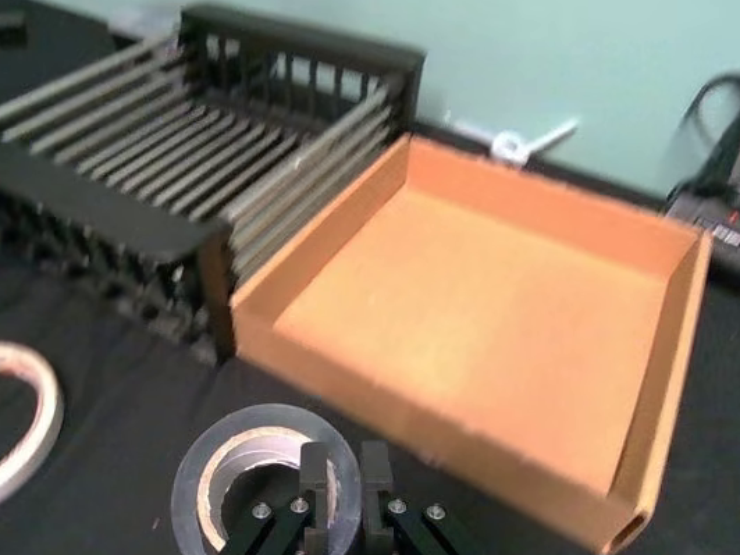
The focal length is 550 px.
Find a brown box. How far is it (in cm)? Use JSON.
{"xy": [495, 315], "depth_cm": 32.2}
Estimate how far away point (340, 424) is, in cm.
26.9
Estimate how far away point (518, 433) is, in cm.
26.6
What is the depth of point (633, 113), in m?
0.389
